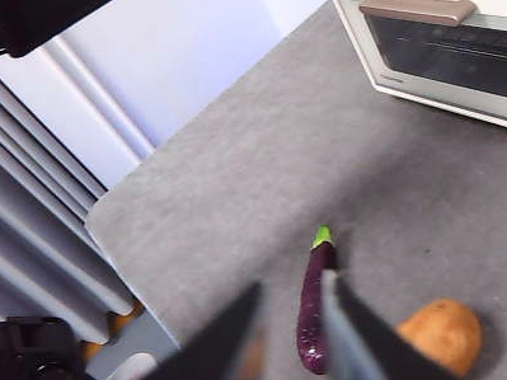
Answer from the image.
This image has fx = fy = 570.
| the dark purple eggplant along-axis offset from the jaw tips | 33.3 centimeters |
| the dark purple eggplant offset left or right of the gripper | 1.1 centimeters right |
